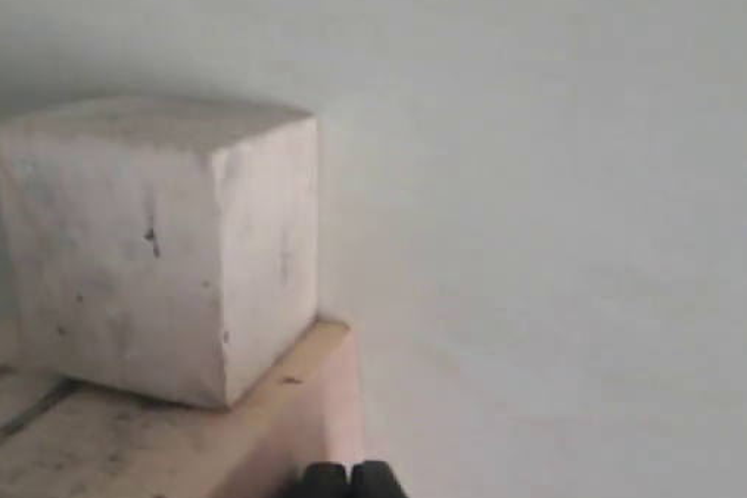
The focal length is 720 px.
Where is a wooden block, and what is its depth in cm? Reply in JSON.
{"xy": [159, 217], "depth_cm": 10.1}
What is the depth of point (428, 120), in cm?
12.7
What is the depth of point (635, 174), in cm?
11.9
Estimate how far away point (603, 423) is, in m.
0.136
